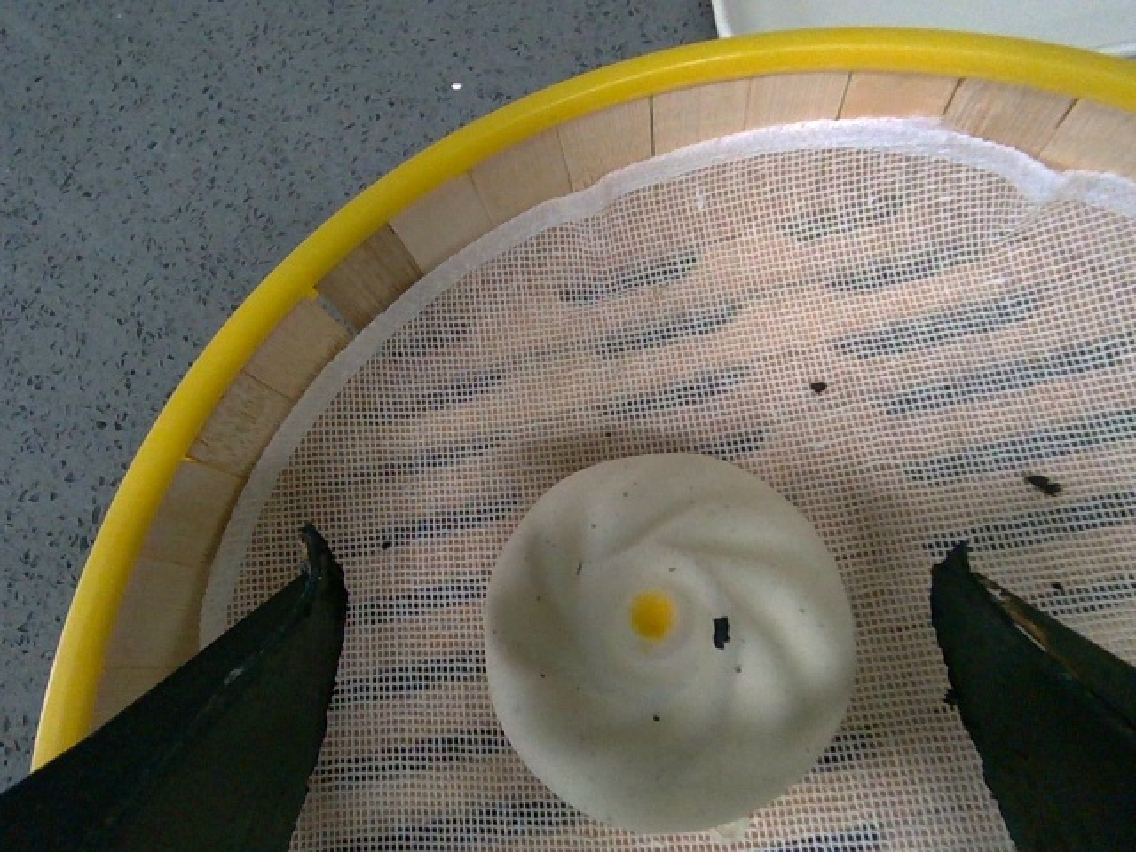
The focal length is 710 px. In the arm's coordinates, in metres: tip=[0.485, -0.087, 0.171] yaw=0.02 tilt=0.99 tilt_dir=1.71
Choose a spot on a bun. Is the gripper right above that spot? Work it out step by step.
Bun: at (664, 668)
Spot straight below the gripper: (629, 584)
Gap right in the image ≈ 0.005 m
Gap up in the image ≈ -0.012 m
Image right, in the arm's axes = (cos(yaw), sin(yaw)) = (cos(0.02), sin(0.02)) = (1.000, 0.020)
Image up, in the arm's axes = (-sin(yaw), cos(yaw)) = (-0.020, 1.000)
Move = gap right · image right + gap up · image up = 0.005 · (1.000, 0.020) + (-0.012) · (-0.020, 1.000) = (0.005, -0.012) m
New position = tip + move = (0.485, -0.087) + (0.005, -0.012) = (0.490, -0.099) m
Distance to move = √(0.005² + (-0.012)²) = 0.013 m
Lined up (within 0.02 m)? 0.013 < 0.02, so yes
